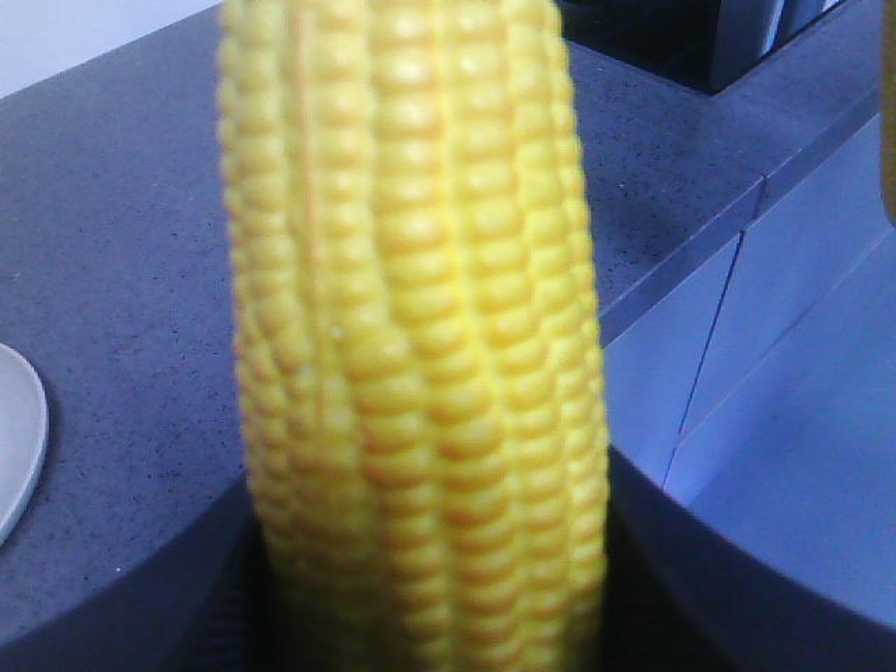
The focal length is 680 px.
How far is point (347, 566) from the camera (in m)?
0.085
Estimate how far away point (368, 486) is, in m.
0.081
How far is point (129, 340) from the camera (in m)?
0.468
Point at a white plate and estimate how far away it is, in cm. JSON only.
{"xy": [23, 402], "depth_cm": 43.0}
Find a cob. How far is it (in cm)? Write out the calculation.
Position in the image: (422, 360)
Edge pixels: (235, 346), (595, 321)
Size in the image = √((595 - 235)² + (346 - 321)²) = 361 px
Actual size ≈ 4.7 cm
Depth = focal length · actual size / size in the image = 680 · 4.7 / 361 = 8.9 cm
